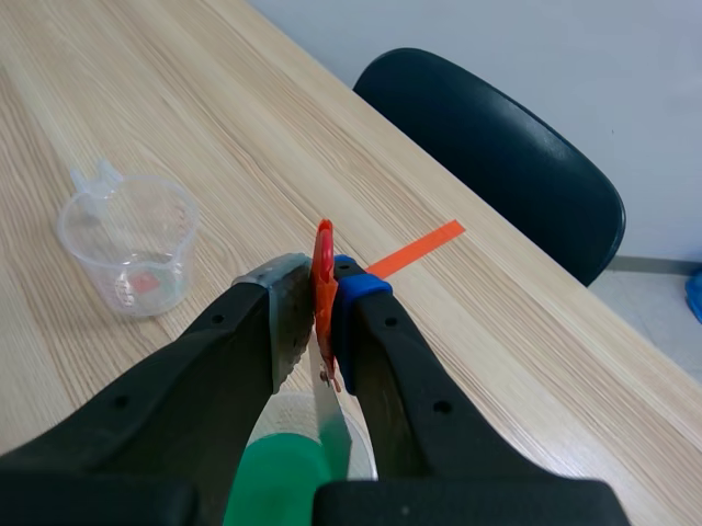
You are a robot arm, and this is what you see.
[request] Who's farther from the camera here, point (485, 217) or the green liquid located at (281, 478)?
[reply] point (485, 217)
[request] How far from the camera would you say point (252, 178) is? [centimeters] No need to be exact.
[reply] ~48 centimeters
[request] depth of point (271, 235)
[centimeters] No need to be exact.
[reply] ~44 centimeters
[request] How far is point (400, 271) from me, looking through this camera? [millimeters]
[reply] ~444 millimeters
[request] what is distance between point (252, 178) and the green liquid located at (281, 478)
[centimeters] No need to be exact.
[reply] ~32 centimeters
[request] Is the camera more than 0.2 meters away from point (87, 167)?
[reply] yes
